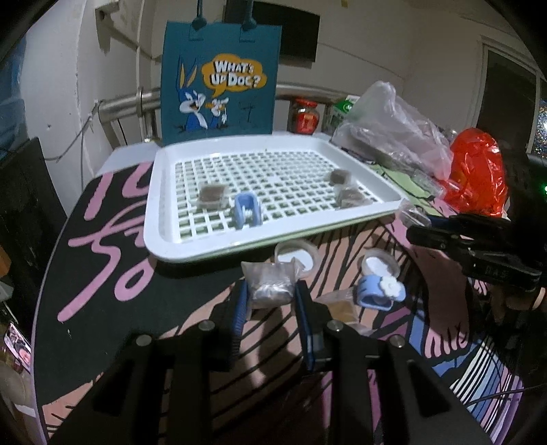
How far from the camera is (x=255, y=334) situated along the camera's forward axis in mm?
137

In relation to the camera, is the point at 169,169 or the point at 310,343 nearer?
the point at 310,343

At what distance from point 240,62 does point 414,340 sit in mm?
546

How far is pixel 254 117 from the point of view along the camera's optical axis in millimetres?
439

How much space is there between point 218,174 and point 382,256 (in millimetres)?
238

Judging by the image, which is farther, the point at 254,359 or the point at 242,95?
the point at 242,95

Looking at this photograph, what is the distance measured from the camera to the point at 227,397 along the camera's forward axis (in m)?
0.100

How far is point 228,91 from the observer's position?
38.2 centimetres

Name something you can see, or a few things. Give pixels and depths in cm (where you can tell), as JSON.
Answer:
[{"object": "red bag", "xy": [479, 171]}, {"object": "wrapped packet", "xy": [270, 284], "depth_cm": 11.6}, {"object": "blue flower clip", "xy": [248, 213], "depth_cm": 19.8}, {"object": "teal cartoon bag", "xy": [221, 79], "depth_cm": 35.9}, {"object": "white slotted tray", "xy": [164, 240]}]

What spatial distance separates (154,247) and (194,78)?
392 mm

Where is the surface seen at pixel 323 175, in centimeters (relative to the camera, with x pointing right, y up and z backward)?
(8.3, 8.7, -31.3)

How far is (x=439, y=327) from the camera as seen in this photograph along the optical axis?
139mm

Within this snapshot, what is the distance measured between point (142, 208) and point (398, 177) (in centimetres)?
48.0

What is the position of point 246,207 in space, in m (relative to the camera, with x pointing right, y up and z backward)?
(-0.024, 0.023, -0.204)

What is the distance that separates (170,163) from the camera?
0.982 feet

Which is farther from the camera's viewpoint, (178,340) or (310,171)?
(310,171)

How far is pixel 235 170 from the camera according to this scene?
0.981ft

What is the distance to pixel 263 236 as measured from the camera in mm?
161
